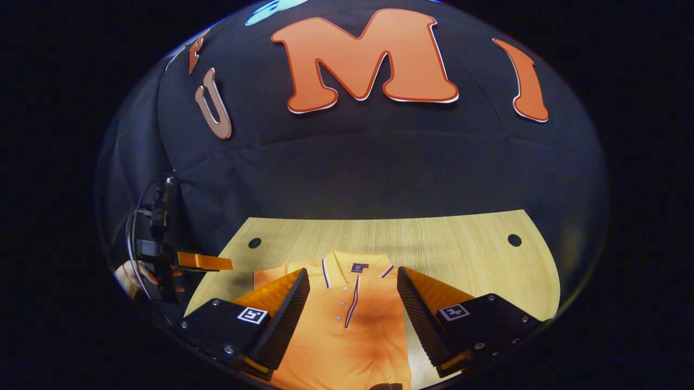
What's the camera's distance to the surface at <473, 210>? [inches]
17.2 inches.

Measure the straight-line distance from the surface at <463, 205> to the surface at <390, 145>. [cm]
30.0 centimeters.

